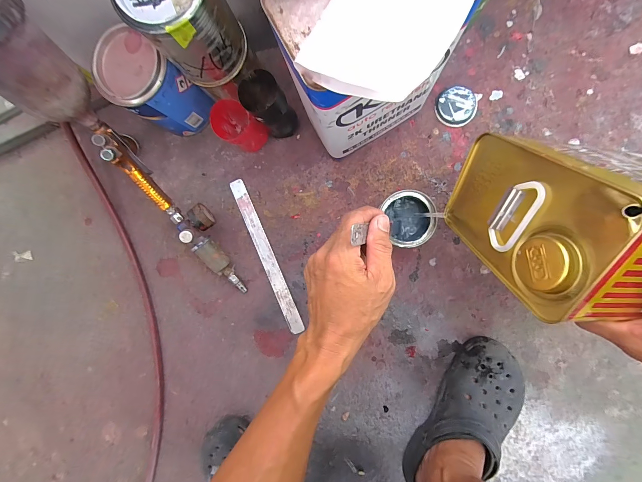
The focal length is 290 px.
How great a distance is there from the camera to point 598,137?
1.456 feet

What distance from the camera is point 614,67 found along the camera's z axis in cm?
43.7

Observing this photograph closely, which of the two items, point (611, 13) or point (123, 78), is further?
point (611, 13)

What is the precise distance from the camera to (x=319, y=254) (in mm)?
268

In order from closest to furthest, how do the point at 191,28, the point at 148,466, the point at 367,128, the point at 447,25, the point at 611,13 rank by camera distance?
1. the point at 447,25
2. the point at 191,28
3. the point at 367,128
4. the point at 611,13
5. the point at 148,466

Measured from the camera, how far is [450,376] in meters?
0.449

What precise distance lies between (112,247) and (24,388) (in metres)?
0.368

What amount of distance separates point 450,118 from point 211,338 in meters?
0.546

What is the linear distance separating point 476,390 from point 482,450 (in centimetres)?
7.7

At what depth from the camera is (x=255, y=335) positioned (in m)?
0.514

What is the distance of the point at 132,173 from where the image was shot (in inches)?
16.91

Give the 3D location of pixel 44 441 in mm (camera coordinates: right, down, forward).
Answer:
(-561, 406, 588)

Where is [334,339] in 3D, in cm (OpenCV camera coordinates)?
(1.2, 8.8, 26.0)

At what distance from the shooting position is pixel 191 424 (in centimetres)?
54.1

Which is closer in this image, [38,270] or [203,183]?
[203,183]

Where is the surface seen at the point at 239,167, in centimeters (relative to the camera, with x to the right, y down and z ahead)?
(-14.2, -12.8, 50.7)

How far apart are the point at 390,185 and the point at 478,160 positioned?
190mm

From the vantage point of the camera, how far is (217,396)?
526 mm

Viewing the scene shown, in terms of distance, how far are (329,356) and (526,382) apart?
401mm

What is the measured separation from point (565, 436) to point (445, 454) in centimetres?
22.7

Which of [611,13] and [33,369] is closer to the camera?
[611,13]

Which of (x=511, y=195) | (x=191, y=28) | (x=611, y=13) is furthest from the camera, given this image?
(x=611, y=13)

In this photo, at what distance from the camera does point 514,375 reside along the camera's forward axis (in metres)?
0.424
